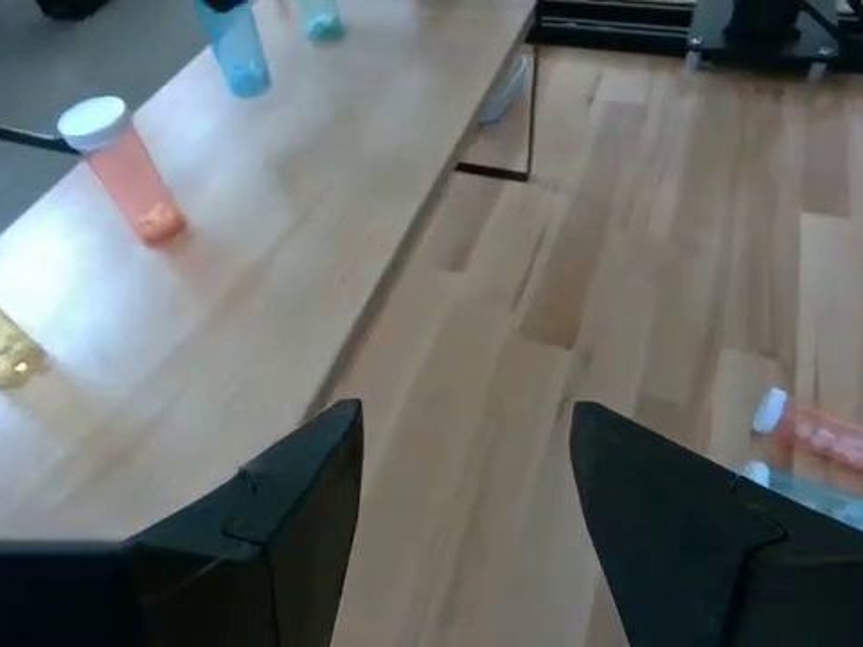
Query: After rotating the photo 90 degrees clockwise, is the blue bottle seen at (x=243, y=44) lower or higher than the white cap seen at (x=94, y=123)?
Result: lower
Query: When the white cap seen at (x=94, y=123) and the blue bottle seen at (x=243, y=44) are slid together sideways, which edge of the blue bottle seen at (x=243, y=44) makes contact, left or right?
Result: left
